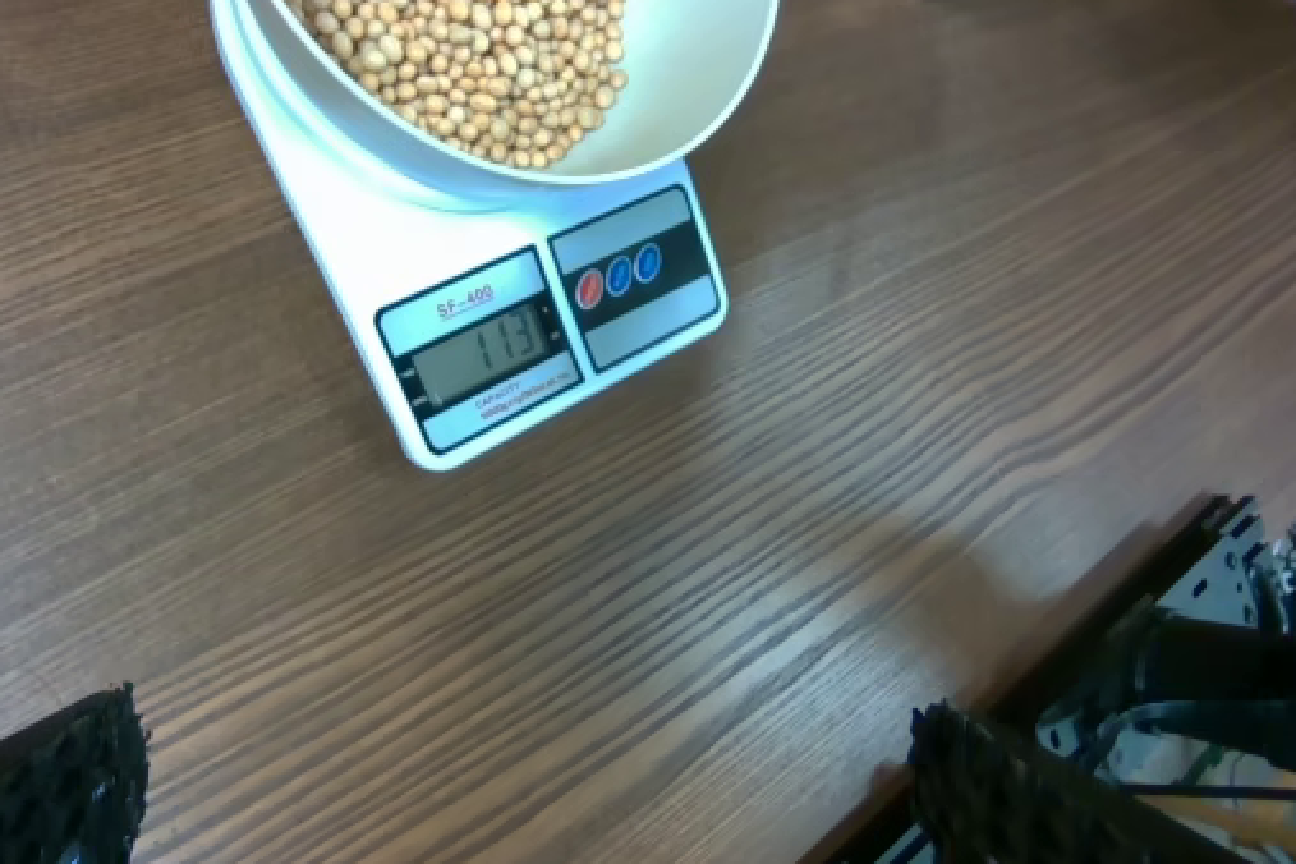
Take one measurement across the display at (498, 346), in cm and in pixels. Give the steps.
True span ≈ 4.9 cm
Opposite edges: (423, 382), (541, 327)
Span in pixels = sqrt((541 - 423)^2 + (382 - 327)^2) = 130 px
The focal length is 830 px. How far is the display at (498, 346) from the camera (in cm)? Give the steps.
Distance = focal length * true span / span in pixels = 830 * 4.9 / 130 = 31.3 cm
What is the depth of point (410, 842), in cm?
30.3
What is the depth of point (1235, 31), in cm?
54.1
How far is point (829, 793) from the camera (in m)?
0.385
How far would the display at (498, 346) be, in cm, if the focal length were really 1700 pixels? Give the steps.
Distance = focal length * true span / span in pixels = 1700 * 4.9 / 130 = 64.1 cm
